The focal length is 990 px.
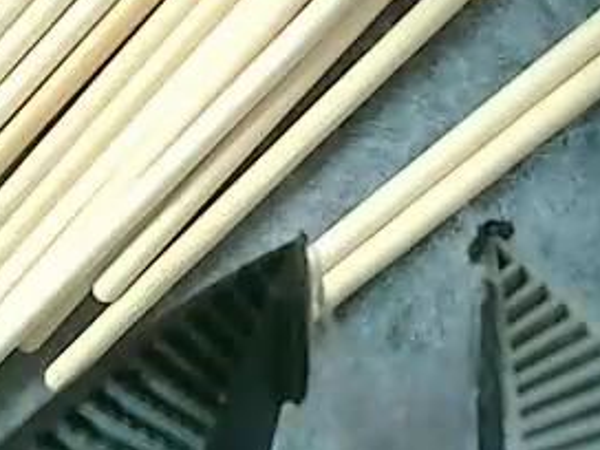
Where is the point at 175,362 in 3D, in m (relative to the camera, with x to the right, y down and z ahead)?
(-0.013, 0.014, 0.109)

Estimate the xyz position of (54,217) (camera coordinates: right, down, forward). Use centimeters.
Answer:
(-4.7, -0.2, 19.5)

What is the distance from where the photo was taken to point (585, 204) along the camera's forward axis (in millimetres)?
160

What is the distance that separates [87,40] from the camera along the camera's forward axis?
18.7cm

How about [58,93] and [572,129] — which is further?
[58,93]

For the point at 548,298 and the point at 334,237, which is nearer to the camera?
the point at 548,298

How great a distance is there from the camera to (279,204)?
0.592 ft

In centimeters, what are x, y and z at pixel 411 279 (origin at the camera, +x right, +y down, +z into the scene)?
(1.9, 0.9, 17.2)

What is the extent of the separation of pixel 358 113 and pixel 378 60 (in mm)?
11

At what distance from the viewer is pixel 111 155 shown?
0.187 metres

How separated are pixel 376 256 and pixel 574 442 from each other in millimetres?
80

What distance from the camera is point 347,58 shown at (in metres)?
0.171

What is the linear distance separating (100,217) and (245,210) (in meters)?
0.029

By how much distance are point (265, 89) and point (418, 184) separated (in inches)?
1.24

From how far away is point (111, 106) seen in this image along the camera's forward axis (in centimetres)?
18.6

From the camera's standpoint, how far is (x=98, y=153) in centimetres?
18.9

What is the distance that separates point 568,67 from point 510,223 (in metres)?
0.028

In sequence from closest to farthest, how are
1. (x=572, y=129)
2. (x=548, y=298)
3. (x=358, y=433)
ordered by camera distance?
(x=548, y=298)
(x=572, y=129)
(x=358, y=433)

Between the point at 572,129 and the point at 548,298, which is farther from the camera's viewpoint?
the point at 572,129

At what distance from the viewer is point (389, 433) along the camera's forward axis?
0.582 ft

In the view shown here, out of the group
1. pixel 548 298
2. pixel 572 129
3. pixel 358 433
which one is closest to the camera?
pixel 548 298

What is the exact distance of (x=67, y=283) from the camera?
0.634ft

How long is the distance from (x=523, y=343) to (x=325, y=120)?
0.233 feet
